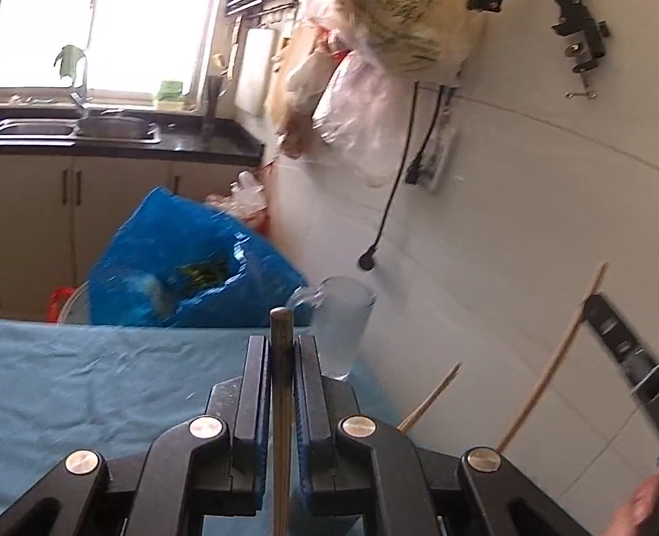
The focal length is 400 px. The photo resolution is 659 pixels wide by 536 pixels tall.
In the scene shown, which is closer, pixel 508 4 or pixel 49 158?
pixel 508 4

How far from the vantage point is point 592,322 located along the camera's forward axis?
0.194 metres

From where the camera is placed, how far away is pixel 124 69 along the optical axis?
159.6 centimetres

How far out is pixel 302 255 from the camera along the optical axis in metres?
1.146

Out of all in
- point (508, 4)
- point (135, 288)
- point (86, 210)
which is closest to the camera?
point (508, 4)

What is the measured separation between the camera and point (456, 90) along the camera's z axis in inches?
23.92

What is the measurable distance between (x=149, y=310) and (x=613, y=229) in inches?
31.83

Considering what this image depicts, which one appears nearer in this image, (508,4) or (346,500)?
(346,500)

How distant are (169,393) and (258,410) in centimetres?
46.5

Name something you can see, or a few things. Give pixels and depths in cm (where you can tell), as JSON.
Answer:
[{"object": "clear glass mug", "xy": [344, 322]}, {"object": "pale chopstick", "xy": [555, 363]}, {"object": "blue bag", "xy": [188, 270], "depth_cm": 87.6}, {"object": "dark-tipped chopstick", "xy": [279, 460]}, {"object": "dark holder cup", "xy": [316, 526], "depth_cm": 33.5}]

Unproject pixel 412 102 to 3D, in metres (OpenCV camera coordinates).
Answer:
(0.158, -0.301, 0.687)

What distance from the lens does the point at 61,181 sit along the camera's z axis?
118.1 centimetres

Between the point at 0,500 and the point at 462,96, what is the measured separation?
2.749 feet

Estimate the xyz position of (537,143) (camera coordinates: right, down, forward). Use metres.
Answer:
(0.290, -0.164, 0.483)

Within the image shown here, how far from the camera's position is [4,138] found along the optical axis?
106.1 cm

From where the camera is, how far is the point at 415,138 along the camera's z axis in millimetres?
695

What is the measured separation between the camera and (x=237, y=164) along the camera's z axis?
1.447 meters

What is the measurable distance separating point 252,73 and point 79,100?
2.508 feet
